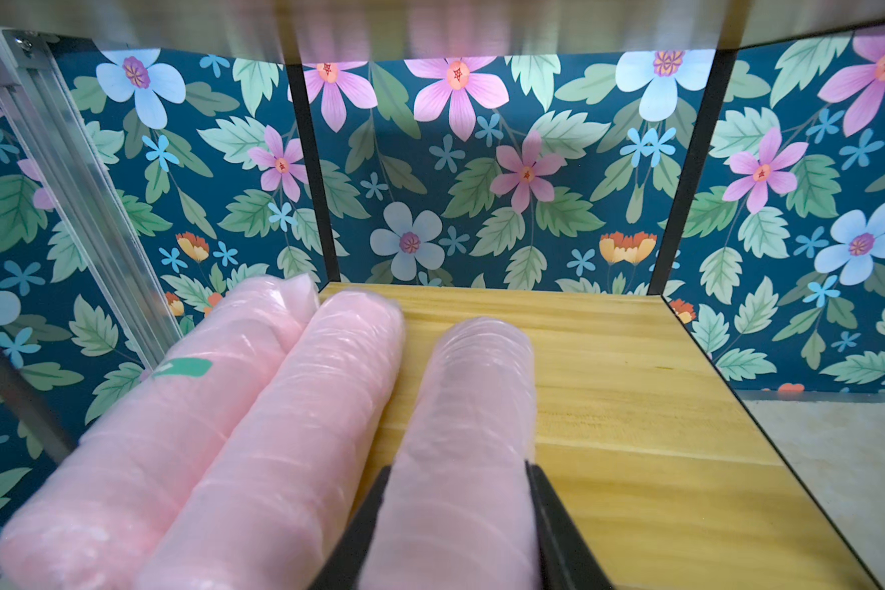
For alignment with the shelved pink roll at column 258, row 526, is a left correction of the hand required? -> yep
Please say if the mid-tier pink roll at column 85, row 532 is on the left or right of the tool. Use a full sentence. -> To reach the mid-tier pink roll at column 85, row 532, the hand has to go left.
